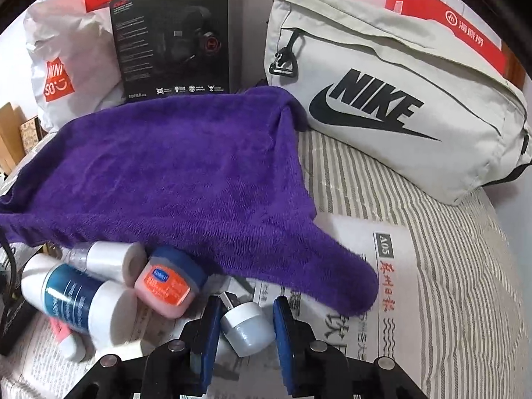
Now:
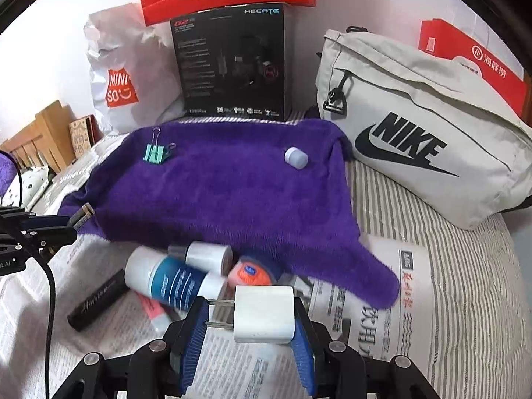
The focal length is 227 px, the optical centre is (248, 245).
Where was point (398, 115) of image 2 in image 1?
[361, 72]
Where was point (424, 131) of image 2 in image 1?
[394, 88]
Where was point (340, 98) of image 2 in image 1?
[290, 59]
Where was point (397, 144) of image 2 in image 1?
[361, 106]
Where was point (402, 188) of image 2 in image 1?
[370, 158]
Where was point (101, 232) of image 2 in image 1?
[24, 239]
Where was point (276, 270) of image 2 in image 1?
[197, 273]
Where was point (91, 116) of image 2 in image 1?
[38, 115]
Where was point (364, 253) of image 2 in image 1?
[325, 239]
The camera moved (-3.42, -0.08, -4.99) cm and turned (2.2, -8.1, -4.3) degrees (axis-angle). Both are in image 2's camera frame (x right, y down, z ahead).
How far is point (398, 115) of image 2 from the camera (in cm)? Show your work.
In image 1: (361, 72)
Lens distortion: too large to triangulate
Depth ≈ 19.5 cm
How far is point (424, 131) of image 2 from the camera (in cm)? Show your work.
In image 1: (394, 88)
Lens distortion: too large to triangulate
Depth ≈ 18.0 cm
